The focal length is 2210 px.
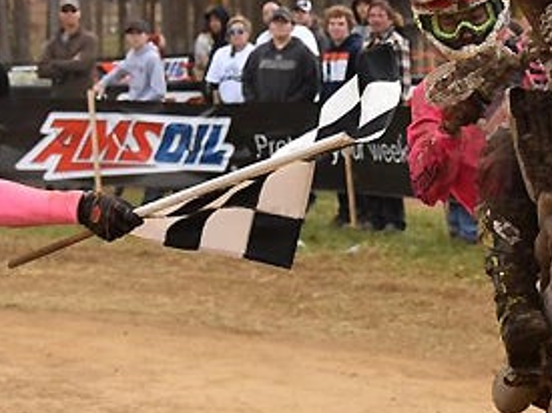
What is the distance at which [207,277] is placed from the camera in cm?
1892

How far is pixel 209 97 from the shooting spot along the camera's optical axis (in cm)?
2492

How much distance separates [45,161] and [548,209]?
51.9ft

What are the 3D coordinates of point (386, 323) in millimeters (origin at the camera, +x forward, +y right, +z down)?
(16304, 817, 868)

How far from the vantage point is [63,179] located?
22410mm

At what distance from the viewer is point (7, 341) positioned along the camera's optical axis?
15254 mm

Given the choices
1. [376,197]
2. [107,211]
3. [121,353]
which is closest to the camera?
[107,211]

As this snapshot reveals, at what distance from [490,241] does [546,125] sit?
535 mm

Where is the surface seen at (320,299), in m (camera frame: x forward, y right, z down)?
(17.58, 0.35, 0.74)

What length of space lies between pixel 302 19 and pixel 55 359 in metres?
12.0

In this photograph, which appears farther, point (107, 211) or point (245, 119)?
point (245, 119)

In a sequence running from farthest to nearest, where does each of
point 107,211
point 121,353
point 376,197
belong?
point 376,197 > point 121,353 > point 107,211

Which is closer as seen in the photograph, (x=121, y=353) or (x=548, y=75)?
(x=548, y=75)

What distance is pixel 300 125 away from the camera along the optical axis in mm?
21631

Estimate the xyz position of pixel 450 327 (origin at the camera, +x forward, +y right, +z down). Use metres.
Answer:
(16.08, 1.27, 0.89)

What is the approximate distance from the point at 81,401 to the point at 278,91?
32.0 ft

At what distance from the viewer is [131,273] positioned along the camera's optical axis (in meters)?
19.2

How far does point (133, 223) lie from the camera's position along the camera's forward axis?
6.57 m

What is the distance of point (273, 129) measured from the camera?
71.4 feet

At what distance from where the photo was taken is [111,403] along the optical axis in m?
12.9

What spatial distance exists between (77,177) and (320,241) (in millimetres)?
2866

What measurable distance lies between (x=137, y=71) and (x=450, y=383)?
446 inches

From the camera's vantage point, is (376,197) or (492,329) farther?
(376,197)
